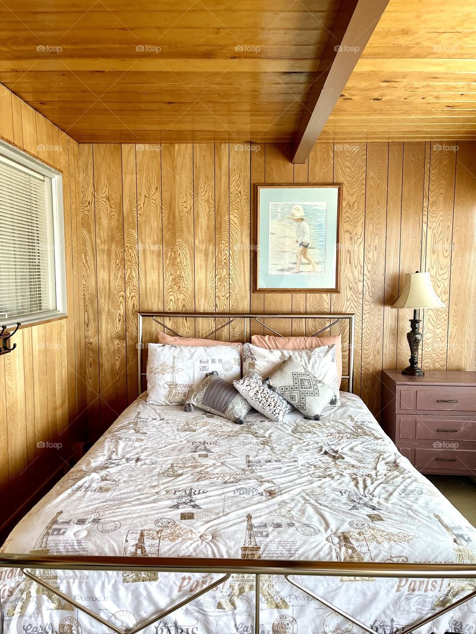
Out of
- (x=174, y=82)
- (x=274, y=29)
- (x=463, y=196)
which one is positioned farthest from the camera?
(x=463, y=196)

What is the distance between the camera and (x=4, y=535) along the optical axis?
2.39 m

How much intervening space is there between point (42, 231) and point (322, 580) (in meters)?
2.64

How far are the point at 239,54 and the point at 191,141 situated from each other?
4.32 feet

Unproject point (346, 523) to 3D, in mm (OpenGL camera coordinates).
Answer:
(381, -728, -1507)

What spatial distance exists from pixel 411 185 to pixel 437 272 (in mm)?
701

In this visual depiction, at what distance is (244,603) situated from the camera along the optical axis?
132 centimetres

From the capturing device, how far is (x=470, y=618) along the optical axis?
1.31 metres

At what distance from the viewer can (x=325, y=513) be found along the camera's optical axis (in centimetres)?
157

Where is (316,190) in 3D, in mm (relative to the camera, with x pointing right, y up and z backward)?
(607, 975, -3309)

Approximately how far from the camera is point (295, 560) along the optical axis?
1.16 metres

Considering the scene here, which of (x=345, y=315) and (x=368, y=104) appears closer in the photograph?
(x=368, y=104)

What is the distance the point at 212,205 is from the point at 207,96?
0.96m

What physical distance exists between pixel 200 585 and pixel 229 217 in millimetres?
2594

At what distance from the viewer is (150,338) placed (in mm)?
3467

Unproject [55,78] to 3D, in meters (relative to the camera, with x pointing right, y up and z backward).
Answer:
(-0.96, 1.26, -2.25)

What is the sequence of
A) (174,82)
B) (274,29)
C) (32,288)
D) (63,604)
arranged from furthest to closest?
(32,288), (174,82), (274,29), (63,604)

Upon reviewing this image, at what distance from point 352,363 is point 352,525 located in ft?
6.42

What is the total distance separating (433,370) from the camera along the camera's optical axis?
337 cm

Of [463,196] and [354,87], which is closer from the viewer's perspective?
[354,87]

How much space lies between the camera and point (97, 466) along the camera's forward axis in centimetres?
199

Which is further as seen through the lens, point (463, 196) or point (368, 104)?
point (463, 196)

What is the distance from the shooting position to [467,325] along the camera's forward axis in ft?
11.0
